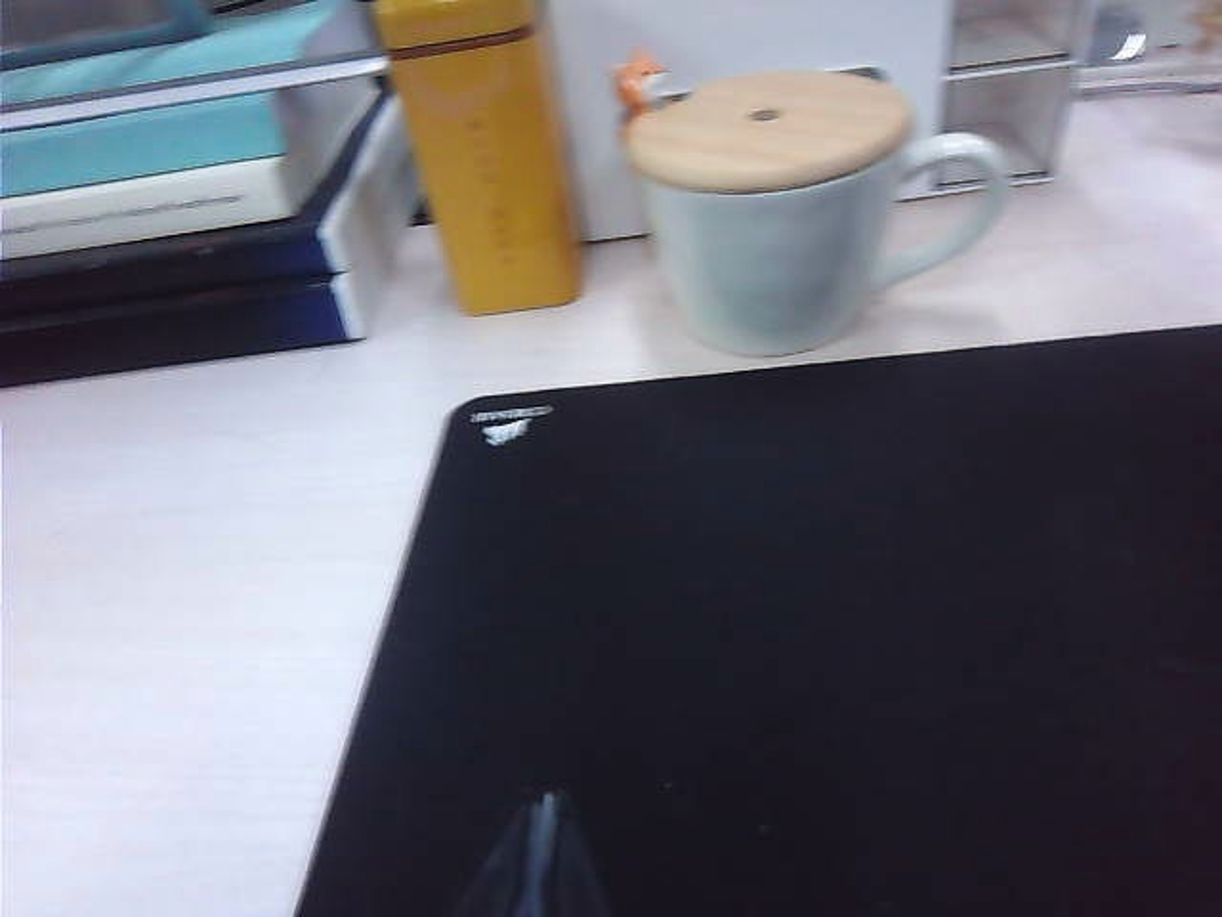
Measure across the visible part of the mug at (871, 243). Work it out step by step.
Actual span ≈ 12.1 cm
Endpoints: (663, 272), (990, 227)
Span in pixels = √((990 − 663)² + (272 − 227)²) = 330 px
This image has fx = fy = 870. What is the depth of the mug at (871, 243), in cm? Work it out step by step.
Distance = focal length × actual span / span in pixels = 870 × 12.1 / 330 = 31.9 cm
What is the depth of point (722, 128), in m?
0.313
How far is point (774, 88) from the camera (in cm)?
33.5
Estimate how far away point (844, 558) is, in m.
0.253
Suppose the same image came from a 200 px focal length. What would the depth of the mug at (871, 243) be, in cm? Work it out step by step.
Distance = focal length × actual span / span in pixels = 200 × 12.1 / 330 = 7.3 cm
